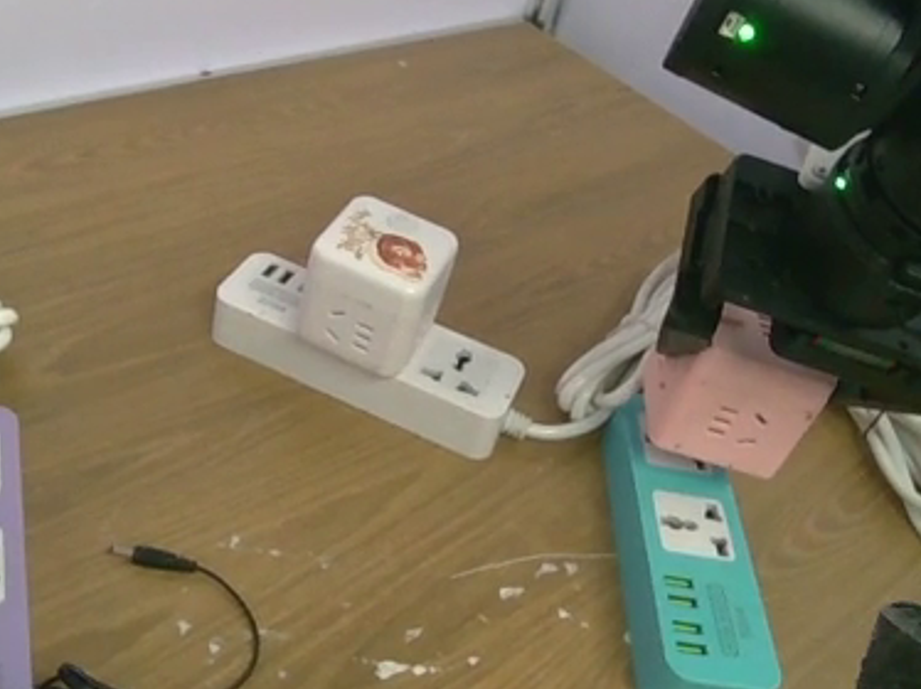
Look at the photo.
When a scanner sweeps this picture from top to bottom, does it reach the teal power strip at 703,653 earlier than the white power strip at 456,387? no
If the white cube plug stays put and the teal power strip at 703,653 is nudged so they separate, which way is the teal power strip at 703,653 nudged, right or left, as the camera sees it? right
Seen from the camera, is the motion right or left when the hand shifts sideways from where the teal power strip at 703,653 is to where the white power strip at 456,387 is? left
